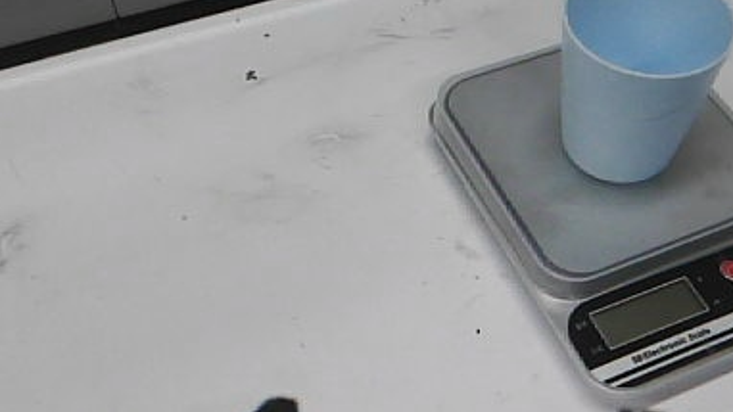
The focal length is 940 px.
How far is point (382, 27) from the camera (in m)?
0.579
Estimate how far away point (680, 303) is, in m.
0.438
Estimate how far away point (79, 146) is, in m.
0.507
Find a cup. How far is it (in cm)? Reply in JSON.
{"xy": [649, 29], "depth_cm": 44.9}
